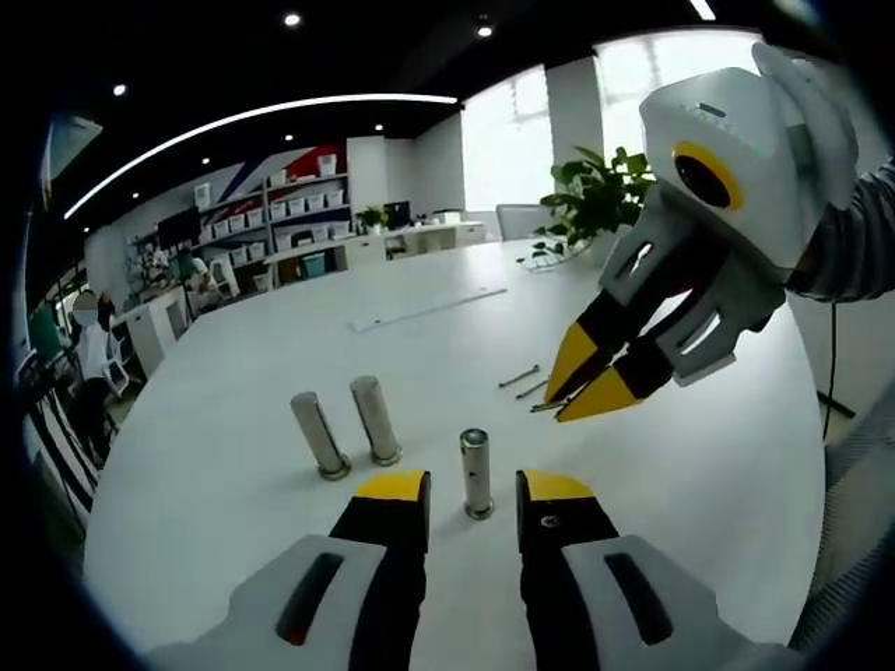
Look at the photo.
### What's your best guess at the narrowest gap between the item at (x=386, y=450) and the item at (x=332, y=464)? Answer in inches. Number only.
0.6

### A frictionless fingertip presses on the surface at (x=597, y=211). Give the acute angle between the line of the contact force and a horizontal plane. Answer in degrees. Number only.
8

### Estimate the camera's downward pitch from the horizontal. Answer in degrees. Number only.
24

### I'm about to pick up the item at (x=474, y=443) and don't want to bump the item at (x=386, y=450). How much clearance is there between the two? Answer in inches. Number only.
2.5

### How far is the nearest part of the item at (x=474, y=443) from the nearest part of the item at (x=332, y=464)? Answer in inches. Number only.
3.5

